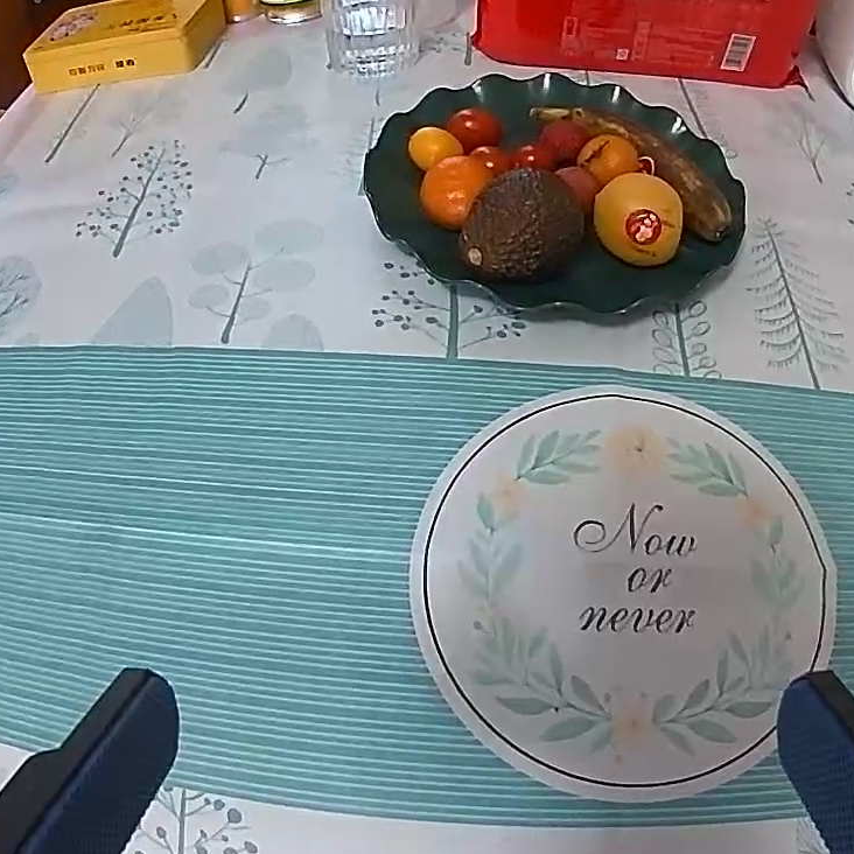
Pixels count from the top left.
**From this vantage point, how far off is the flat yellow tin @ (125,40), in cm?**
50.2 cm

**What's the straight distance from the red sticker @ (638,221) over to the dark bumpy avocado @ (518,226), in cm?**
7.1 cm

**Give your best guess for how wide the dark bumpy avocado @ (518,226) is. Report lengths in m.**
0.068 m

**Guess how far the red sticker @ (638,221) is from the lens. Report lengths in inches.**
14.7 in

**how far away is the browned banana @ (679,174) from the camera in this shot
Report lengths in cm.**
40.7 cm

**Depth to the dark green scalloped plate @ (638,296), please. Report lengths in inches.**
15.3 in

